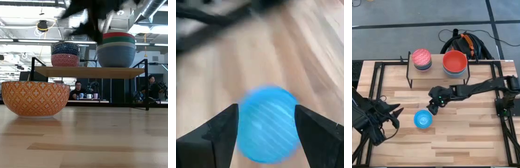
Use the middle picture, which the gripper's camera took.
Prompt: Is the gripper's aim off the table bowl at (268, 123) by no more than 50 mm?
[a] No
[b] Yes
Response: a

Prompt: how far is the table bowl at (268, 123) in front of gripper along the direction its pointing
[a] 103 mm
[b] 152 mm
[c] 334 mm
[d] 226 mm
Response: b

